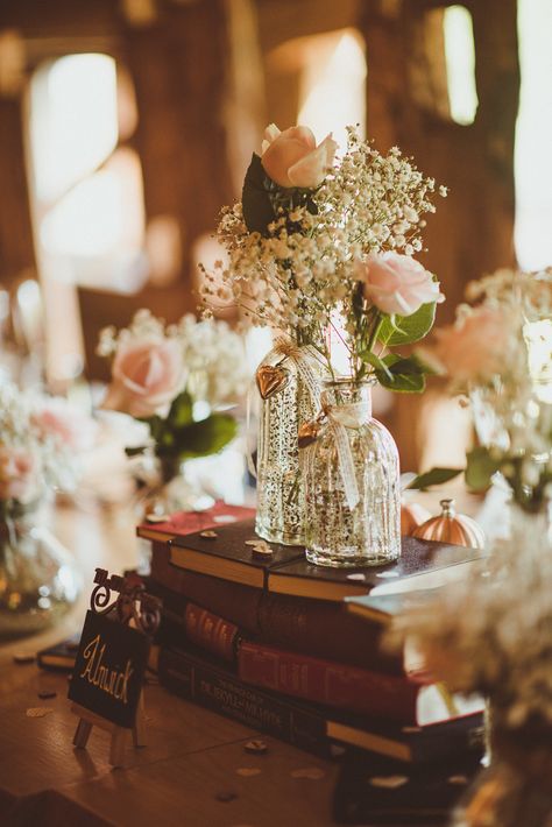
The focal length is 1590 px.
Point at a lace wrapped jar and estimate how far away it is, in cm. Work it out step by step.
Pixel: (281, 439)
Opposite edges: (276, 542), (290, 344)
Apparent size = √((290 - 276)² + (542 - 344)²) = 198 px
True size ≈ 13.9 cm
Depth = focal length · true size / apparent size = 1590 · 13.9 / 198 = 111.6 cm
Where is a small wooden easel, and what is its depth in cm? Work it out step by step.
Pixel: (139, 620)
Opposite edges: (111, 764), (127, 575)
Apparent size = √((127 - 111)² + (764 - 575)²) = 190 px
True size ≈ 12.6 cm
Depth = focal length · true size / apparent size = 1590 · 12.6 / 190 = 105.4 cm
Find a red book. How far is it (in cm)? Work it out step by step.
Pixel: (349, 687)
Opposite edges: (238, 662), (478, 711)
Apparent size = √((478 - 238)² + (711 - 662)²) = 245 px
True size ≈ 15.3 cm
Depth = focal length · true size / apparent size = 1590 · 15.3 / 245 = 99.3 cm
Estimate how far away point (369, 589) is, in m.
0.984
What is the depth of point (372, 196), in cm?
103.8
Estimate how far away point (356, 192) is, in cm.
104.1
